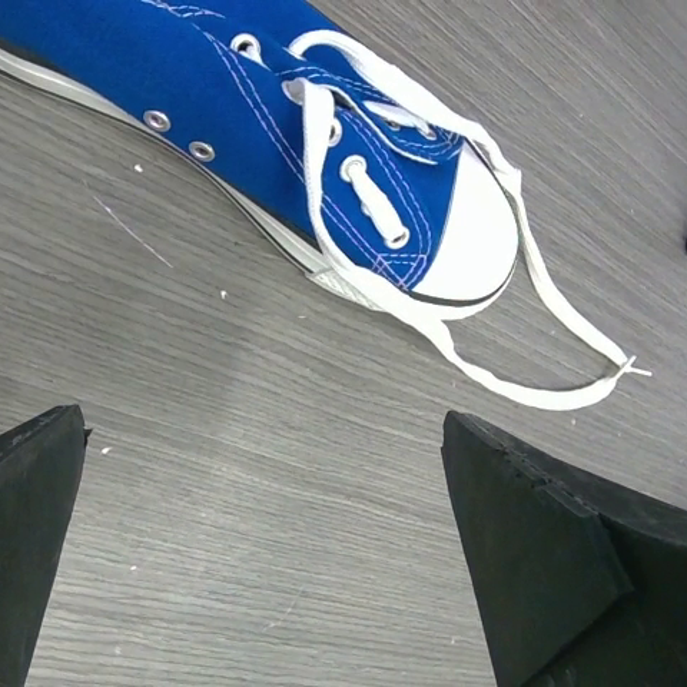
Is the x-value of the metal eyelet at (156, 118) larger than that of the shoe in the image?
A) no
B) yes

A

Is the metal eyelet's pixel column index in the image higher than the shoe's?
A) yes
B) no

B

